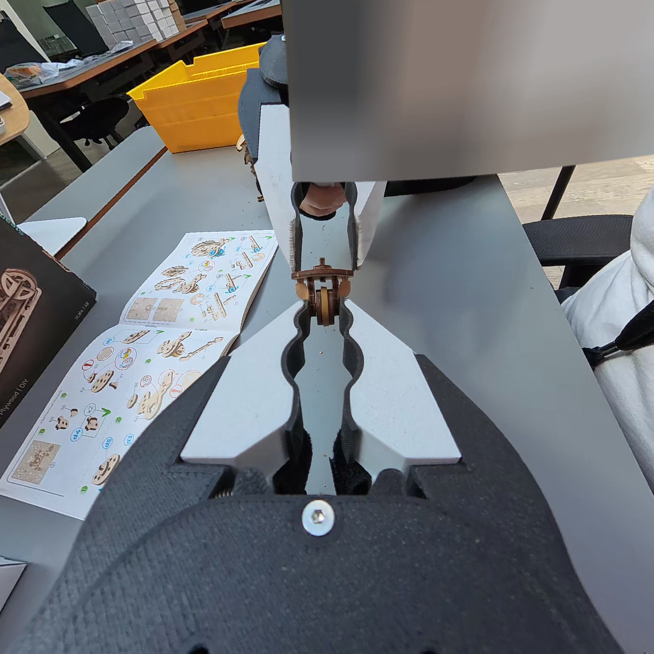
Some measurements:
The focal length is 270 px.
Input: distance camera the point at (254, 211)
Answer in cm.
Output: 37.6cm
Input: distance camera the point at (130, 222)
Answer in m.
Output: 0.415m
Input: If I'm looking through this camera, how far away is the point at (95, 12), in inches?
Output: 85.7in
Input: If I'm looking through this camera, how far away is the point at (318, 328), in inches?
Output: 9.5in
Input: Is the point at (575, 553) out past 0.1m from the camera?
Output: yes
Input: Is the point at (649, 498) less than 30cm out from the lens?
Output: yes
